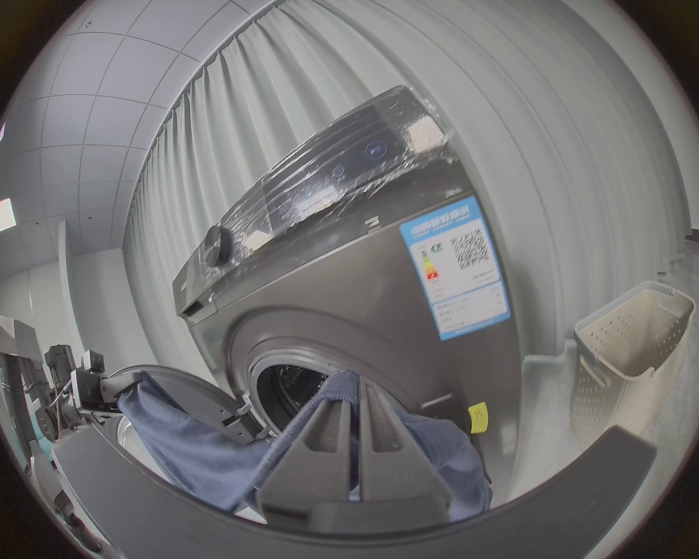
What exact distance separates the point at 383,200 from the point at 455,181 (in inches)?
2.52

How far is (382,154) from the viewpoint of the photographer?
14.5cm

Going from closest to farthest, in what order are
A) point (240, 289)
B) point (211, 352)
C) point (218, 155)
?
point (240, 289), point (211, 352), point (218, 155)

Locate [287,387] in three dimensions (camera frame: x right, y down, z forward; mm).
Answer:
(-149, 260, 405)

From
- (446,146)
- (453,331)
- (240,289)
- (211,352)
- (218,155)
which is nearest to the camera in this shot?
(446,146)

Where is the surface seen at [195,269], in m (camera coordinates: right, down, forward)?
(-0.296, -0.018, 0.302)

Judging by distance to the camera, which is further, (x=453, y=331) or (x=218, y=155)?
(x=218, y=155)

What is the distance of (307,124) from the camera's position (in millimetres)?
706

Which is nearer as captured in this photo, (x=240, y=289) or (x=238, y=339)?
(x=240, y=289)

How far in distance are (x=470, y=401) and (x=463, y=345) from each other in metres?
0.08

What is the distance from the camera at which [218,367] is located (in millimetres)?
361

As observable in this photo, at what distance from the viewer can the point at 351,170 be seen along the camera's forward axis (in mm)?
158

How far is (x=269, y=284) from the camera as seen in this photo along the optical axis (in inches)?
8.90

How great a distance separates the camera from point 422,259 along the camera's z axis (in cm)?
15.9

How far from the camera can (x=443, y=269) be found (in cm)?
15.4

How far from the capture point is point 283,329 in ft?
0.82

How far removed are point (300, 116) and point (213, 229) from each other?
2.769 ft

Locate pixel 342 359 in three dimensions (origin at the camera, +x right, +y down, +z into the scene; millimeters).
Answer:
(-9, 99, 224)

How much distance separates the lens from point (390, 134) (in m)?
0.14

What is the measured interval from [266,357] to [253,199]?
236 mm

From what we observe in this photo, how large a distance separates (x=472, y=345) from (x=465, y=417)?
0.351 feet

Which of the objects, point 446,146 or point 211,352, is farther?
point 211,352

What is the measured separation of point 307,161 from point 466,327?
0.757 feet
